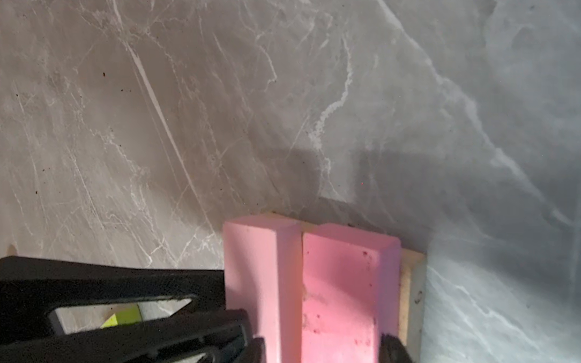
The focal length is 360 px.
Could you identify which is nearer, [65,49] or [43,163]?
[65,49]

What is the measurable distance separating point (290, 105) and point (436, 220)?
0.075m

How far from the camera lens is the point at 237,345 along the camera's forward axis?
0.133 meters

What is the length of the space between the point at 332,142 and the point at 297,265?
4.6 cm

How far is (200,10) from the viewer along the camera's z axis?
0.190 meters

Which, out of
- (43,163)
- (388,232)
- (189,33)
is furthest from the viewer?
(43,163)

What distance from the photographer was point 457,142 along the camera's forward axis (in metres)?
0.111

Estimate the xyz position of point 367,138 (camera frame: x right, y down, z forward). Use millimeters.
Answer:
(29, -15, 133)

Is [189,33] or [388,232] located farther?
[189,33]

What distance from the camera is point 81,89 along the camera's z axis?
0.966 ft

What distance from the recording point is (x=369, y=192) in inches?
5.32

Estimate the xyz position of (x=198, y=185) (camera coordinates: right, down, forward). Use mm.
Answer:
(-50, 1, 206)

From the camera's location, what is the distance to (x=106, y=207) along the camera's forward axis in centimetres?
28.2

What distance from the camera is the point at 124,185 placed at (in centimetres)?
26.2

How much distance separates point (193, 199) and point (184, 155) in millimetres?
24

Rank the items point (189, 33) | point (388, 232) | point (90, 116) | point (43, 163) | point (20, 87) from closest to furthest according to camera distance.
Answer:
point (388, 232) → point (189, 33) → point (90, 116) → point (43, 163) → point (20, 87)

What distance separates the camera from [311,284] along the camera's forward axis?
120 millimetres

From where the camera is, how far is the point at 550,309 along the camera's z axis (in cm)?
10.0

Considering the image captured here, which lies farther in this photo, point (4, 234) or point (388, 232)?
point (4, 234)

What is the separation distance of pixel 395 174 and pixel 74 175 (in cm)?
28.5

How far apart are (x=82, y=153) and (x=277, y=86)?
213 mm

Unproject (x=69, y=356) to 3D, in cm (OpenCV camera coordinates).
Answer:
(-5.7, 4.2, 10.4)

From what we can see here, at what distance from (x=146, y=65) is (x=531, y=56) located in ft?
0.692
